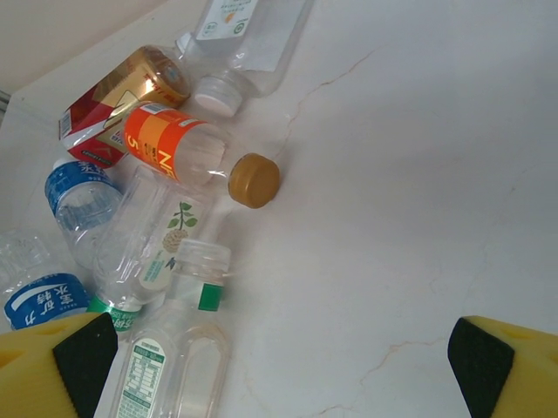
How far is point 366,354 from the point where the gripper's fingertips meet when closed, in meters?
0.140

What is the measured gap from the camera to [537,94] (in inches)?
8.13

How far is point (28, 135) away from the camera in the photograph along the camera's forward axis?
1.864 ft

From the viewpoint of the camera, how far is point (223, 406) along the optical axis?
24.7 cm

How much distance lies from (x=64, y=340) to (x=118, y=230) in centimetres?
22.1

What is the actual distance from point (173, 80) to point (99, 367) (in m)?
0.316

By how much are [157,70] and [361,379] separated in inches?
12.47

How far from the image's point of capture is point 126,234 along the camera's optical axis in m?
0.274

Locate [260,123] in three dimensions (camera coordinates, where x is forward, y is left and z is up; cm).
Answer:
(31.3, 1.5, 7.8)

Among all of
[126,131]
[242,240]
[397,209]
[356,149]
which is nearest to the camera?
[397,209]

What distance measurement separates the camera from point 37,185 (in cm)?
49.8

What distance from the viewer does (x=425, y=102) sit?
0.790 ft

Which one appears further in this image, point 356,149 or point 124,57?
point 124,57

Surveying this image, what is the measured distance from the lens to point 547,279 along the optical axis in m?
0.178

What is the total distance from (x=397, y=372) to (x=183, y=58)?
31.9cm

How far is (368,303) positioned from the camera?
8.62 inches

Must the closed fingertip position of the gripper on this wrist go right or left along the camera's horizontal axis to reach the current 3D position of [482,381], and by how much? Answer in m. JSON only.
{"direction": "right", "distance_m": 0.047}

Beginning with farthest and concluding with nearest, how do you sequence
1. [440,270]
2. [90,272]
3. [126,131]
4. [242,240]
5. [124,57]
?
[124,57] > [90,272] > [126,131] > [242,240] > [440,270]

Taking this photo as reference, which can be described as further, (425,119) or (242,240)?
(242,240)

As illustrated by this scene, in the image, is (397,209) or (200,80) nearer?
(397,209)

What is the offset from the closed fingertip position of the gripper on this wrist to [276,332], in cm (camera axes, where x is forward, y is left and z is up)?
(15.0, 0.2, -5.4)

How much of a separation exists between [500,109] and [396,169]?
2.85 inches

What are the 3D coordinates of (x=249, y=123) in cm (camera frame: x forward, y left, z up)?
(32.0, 2.6, 8.0)

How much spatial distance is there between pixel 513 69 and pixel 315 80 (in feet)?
0.472

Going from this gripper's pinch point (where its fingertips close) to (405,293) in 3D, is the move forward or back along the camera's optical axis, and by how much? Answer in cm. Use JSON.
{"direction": "forward", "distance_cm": 11.6}

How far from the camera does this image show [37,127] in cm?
56.0

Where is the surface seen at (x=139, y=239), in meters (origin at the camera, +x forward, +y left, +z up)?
(0.268, 0.108, -0.024)
